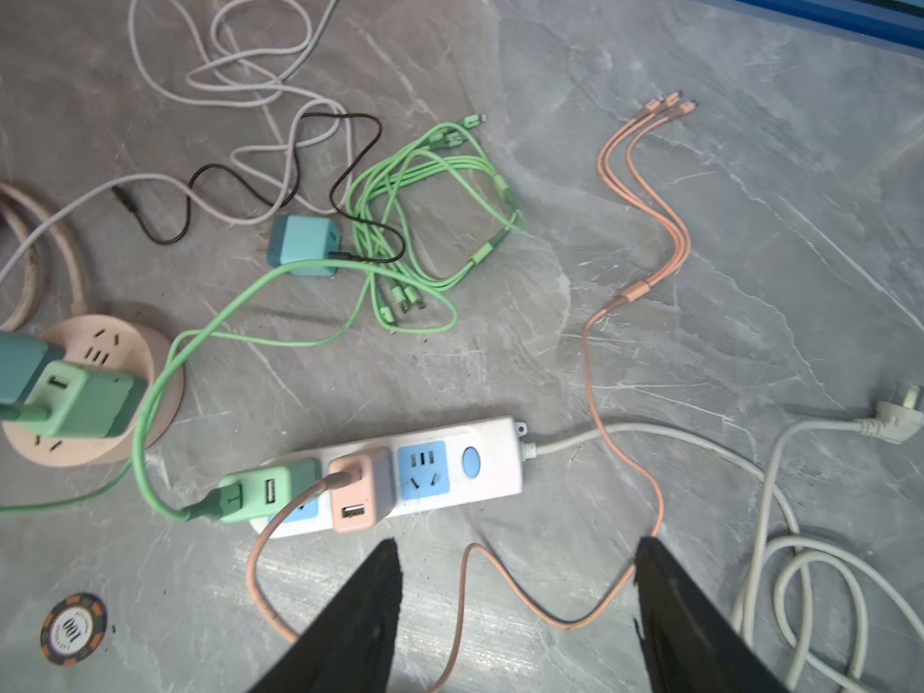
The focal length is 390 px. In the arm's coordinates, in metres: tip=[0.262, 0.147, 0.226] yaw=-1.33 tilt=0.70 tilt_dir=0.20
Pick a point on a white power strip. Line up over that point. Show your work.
White power strip: at (483, 441)
Going straight down, the gripper lands at: (506, 475)
Error right in the image ≈ -0.016 m
Error up in the image ≈ 0.022 m
Image right, in the arm's axes = (cos(yaw), sin(yaw)) = (cos(-1.33), sin(-1.33)) = (0.238, -0.971)
Image up, in the arm's axes = (-sin(yaw), cos(yaw)) = (0.971, 0.238)
Move = error right × image right + error up × image up = -0.016 × (0.238, -0.971) + 0.022 × (0.971, 0.238) = (0.018, 0.021) m
Target = tip + move = (0.262, 0.147) + (0.018, 0.021) = (0.280, 0.168) m
Distance to move = √(0.018² + 0.021²) = 0.028 m
Lined up already (within 0.02 m)? 0.028 ≥ 0.02, so no
